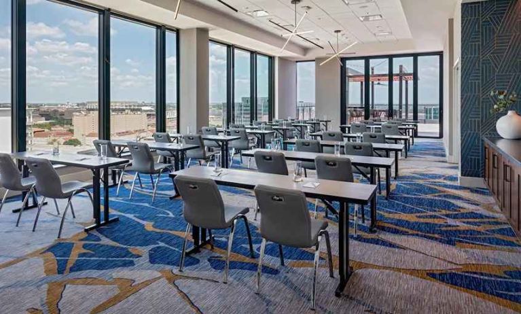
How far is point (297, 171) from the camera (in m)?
3.40
